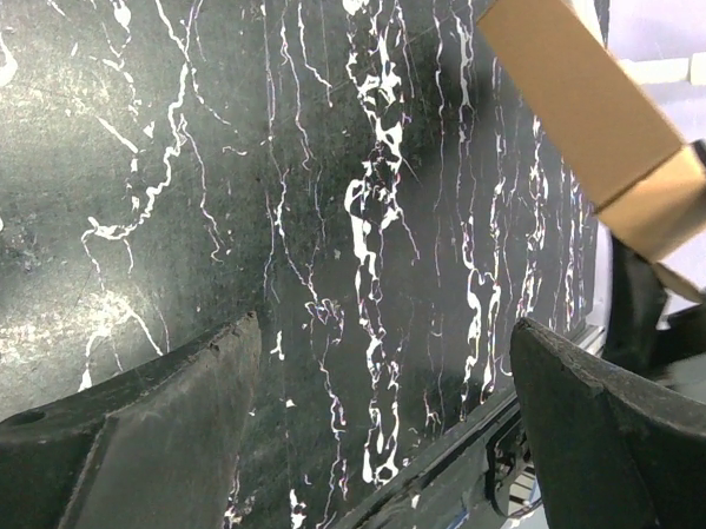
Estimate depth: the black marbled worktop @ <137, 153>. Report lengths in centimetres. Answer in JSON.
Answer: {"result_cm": 20.5}
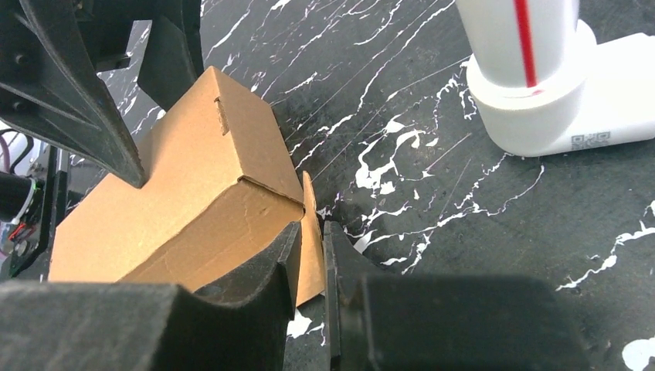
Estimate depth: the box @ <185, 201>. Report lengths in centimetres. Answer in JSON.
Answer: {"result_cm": 16.6}
